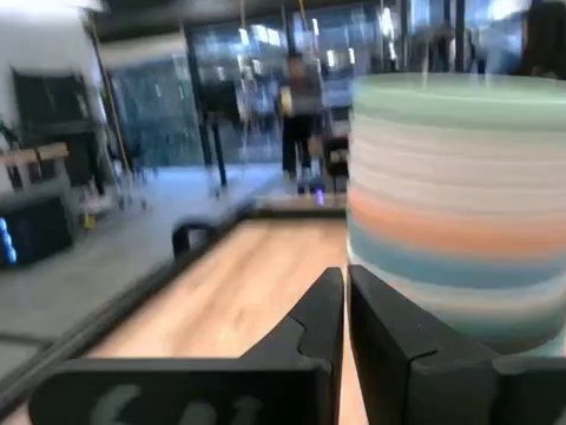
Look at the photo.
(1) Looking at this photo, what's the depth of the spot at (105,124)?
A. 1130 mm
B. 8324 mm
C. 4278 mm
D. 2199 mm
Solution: C. 4278 mm
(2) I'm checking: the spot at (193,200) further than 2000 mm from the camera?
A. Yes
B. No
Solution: A. Yes
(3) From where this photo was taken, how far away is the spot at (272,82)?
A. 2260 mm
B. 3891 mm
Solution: B. 3891 mm
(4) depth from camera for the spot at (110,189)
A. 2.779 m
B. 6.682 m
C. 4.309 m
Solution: C. 4.309 m
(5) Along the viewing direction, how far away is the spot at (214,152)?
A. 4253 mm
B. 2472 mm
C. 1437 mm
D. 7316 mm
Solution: A. 4253 mm
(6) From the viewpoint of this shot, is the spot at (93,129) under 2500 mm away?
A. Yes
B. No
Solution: B. No
